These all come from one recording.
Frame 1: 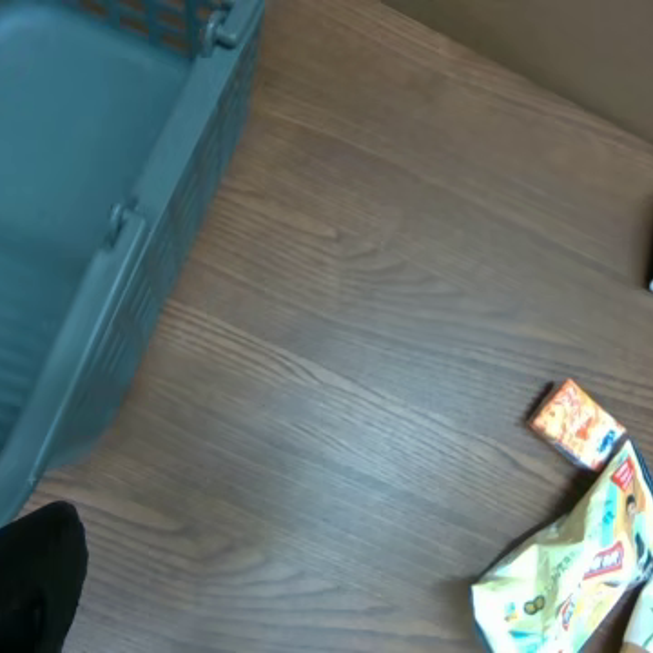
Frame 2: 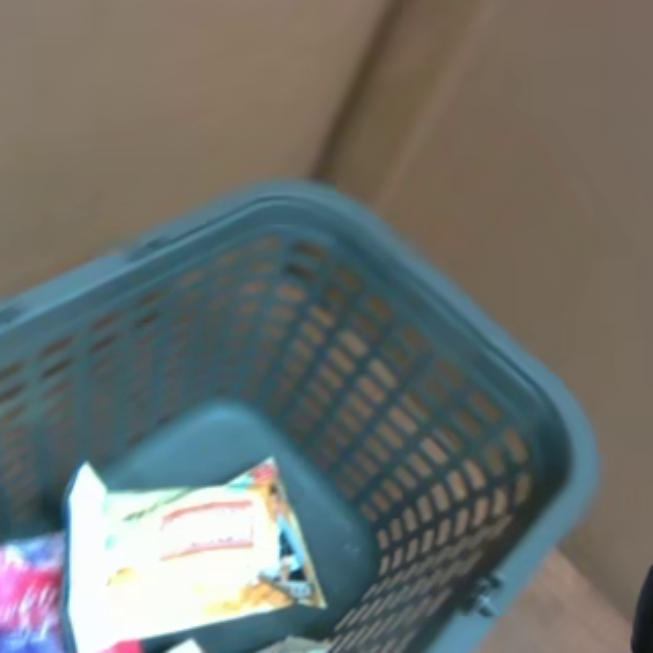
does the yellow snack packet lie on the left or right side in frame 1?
right
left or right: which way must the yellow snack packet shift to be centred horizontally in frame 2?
right
